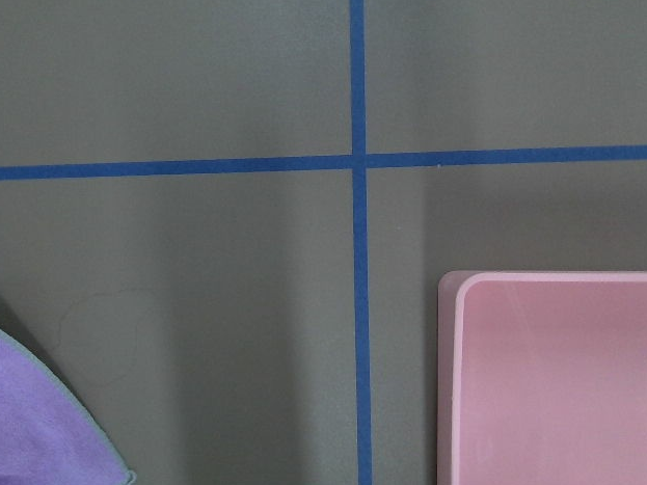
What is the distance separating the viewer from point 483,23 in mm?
337

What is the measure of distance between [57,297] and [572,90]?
40.6cm

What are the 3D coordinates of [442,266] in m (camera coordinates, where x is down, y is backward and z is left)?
(0.017, -0.346, -0.086)

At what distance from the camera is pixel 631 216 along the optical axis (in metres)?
0.336

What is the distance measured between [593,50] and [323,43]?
0.619 ft

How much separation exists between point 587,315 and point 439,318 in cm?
10.7

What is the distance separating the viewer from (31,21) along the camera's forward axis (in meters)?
0.356

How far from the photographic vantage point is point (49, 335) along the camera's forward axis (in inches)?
14.43

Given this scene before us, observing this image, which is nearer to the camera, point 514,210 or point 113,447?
point 514,210

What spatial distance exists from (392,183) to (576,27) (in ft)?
0.547

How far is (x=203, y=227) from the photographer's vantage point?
0.355 meters

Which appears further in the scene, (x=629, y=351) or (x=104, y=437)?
(x=104, y=437)

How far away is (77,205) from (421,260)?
259 millimetres

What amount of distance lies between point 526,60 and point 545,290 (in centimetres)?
16.2

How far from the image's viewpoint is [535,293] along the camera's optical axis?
1.116 ft

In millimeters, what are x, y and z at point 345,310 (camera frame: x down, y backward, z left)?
(49, -352, -16)

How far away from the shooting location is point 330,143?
347 millimetres

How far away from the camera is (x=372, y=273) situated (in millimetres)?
349

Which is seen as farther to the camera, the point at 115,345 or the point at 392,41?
the point at 115,345

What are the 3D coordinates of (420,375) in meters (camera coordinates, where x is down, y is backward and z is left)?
(0.097, -0.350, -0.070)

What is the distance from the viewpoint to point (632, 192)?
0.336 m
